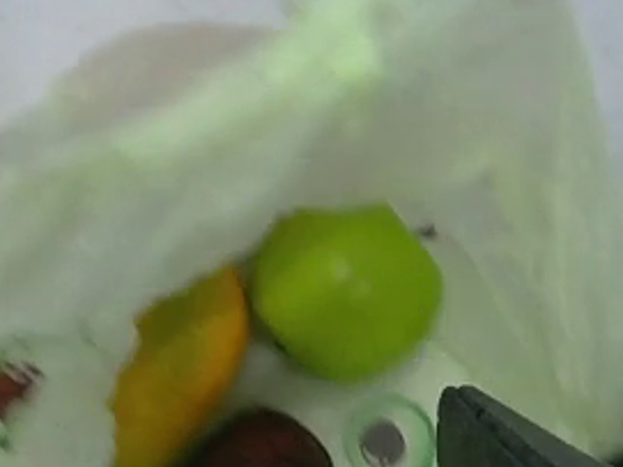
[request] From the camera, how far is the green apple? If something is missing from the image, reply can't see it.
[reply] 13.9 inches
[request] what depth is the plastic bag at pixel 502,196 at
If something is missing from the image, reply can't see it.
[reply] 13.6 inches
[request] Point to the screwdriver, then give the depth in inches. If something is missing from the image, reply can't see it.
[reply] can't see it
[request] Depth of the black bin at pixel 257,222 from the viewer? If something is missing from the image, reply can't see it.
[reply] can't see it
